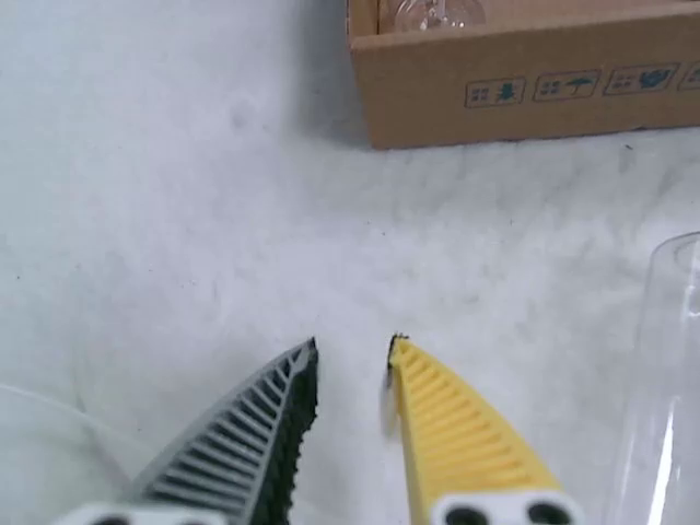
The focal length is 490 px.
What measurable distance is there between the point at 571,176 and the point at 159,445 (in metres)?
0.171

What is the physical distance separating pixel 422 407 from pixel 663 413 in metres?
0.083

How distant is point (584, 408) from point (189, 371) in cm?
13.0

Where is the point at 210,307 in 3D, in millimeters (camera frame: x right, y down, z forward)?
(-52, 15, 185)

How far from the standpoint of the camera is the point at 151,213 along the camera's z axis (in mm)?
206

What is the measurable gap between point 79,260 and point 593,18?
0.665ft

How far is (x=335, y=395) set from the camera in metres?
0.164

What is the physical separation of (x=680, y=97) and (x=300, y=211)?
13.4 centimetres

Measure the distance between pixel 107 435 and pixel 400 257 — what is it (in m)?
0.121

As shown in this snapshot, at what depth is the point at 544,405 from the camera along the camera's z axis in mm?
150

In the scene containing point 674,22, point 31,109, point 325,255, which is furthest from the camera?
point 31,109

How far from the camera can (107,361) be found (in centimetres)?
18.5

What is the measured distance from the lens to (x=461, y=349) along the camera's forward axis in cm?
16.0

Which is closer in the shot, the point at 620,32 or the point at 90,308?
the point at 620,32

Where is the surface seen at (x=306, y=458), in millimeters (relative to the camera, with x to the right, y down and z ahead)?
(-14, 61, 158)

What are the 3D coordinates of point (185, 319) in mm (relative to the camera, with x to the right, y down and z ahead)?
(-62, 20, 185)

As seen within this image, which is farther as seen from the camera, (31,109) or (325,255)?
(31,109)

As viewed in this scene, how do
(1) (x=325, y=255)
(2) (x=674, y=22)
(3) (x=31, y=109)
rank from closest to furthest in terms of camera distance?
1. (2) (x=674, y=22)
2. (1) (x=325, y=255)
3. (3) (x=31, y=109)

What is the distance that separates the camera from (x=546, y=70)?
15.1cm

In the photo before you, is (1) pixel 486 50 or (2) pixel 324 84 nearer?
(1) pixel 486 50

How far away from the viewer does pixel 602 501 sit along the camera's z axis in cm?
13.8

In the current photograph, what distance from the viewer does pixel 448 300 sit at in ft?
0.548

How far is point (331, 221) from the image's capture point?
187 mm
